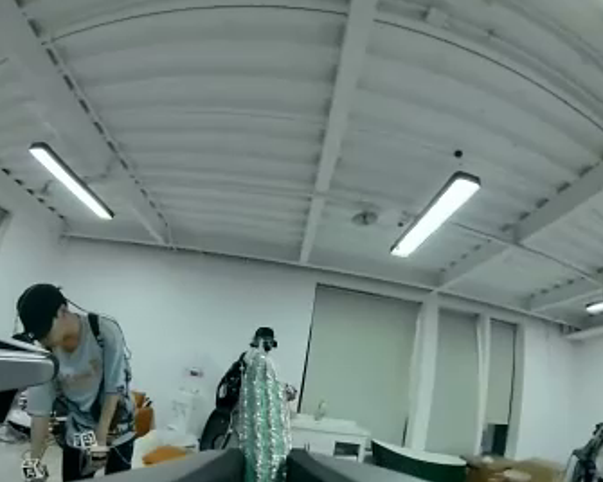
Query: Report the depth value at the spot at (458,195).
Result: Around 1.75 metres
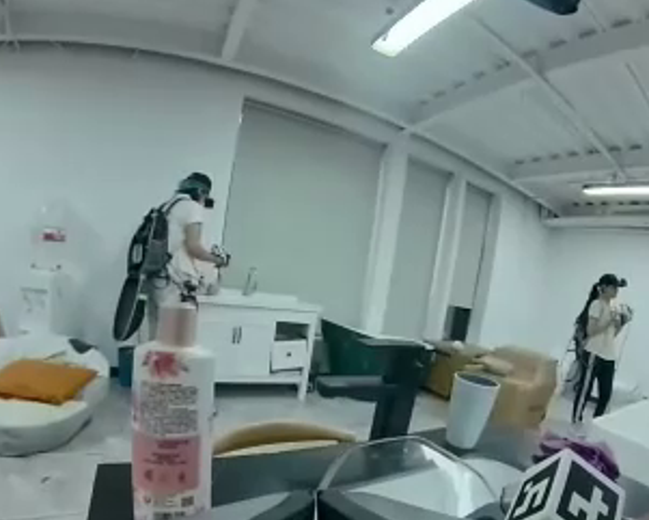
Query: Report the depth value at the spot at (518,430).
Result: Around 0.62 metres
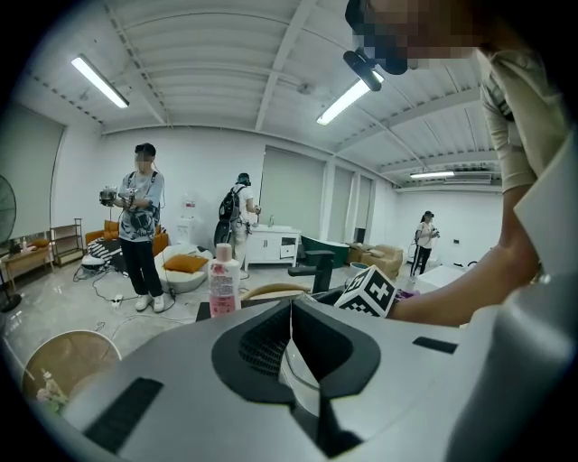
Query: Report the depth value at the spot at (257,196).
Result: Around 2.67 metres
